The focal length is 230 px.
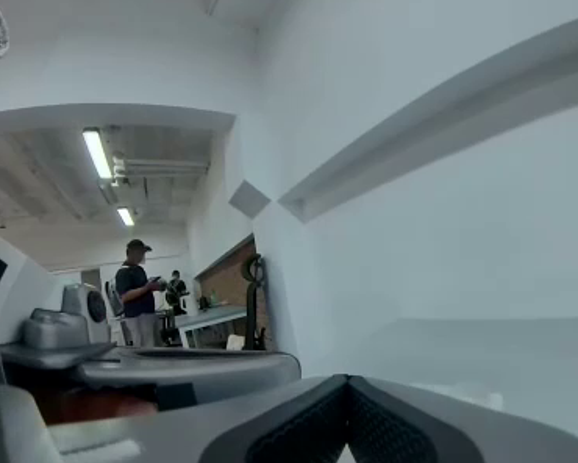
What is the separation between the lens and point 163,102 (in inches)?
55.18

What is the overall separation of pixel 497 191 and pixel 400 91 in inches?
17.55

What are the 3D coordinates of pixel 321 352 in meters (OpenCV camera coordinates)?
(0.169, 0.740, 1.323)

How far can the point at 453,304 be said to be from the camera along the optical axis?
655mm

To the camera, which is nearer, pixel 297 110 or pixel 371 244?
pixel 371 244

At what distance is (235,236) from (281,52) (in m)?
1.72

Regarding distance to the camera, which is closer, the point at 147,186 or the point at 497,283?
the point at 497,283

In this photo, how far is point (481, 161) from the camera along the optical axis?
0.56 metres

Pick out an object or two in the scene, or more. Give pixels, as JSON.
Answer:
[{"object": "person", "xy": [138, 285]}]

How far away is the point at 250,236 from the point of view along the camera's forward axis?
219.2cm

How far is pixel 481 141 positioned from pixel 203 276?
5743mm

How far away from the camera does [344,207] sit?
1171 mm

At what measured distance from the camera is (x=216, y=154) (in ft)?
10.56

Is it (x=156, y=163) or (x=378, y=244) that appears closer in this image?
(x=378, y=244)

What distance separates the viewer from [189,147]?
140.66 inches

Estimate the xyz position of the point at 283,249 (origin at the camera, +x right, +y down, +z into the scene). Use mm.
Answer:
(-34, 105, 1417)

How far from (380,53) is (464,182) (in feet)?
1.84

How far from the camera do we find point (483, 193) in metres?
0.57
